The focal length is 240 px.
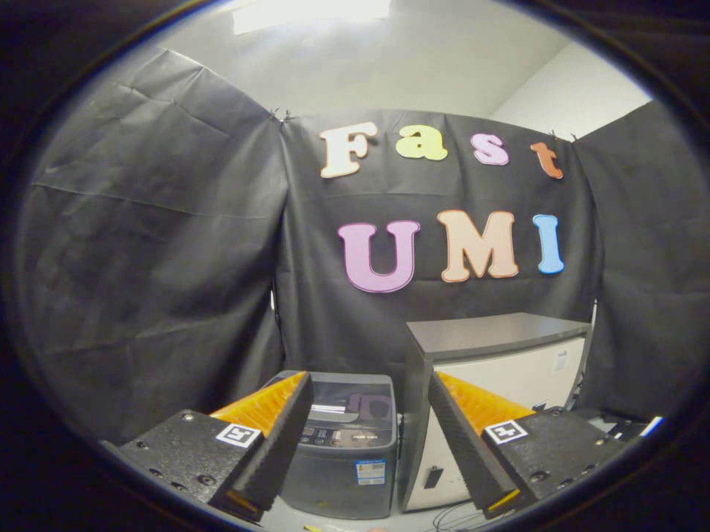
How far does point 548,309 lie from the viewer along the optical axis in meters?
0.775

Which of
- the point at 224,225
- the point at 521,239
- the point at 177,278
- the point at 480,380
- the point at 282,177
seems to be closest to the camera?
the point at 480,380

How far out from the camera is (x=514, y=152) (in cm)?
85.1

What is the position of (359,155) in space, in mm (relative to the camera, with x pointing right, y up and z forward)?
(8, 535, 924)

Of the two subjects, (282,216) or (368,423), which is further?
(282,216)

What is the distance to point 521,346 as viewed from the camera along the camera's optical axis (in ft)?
1.070

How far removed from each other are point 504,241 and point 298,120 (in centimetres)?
115.1

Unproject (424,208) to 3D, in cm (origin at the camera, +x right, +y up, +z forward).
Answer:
(25.9, 25.0, 86.3)

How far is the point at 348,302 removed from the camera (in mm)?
923

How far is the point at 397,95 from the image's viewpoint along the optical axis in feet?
3.646

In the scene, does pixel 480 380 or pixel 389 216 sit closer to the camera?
pixel 480 380

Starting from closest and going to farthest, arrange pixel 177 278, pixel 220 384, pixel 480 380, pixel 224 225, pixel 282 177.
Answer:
pixel 480 380, pixel 177 278, pixel 220 384, pixel 224 225, pixel 282 177

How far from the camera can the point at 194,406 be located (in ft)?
1.435

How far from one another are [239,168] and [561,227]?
1.376 m

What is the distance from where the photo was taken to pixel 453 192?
2.807 feet

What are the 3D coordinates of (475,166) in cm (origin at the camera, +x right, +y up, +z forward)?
(50.4, 49.8, 86.2)

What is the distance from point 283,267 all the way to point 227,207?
331 mm

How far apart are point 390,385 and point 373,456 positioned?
285 mm

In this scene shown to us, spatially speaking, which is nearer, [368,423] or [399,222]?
[368,423]

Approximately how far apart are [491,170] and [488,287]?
1.906 ft

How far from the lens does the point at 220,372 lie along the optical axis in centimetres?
57.4

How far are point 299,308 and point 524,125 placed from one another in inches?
75.33

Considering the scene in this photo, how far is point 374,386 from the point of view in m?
0.602
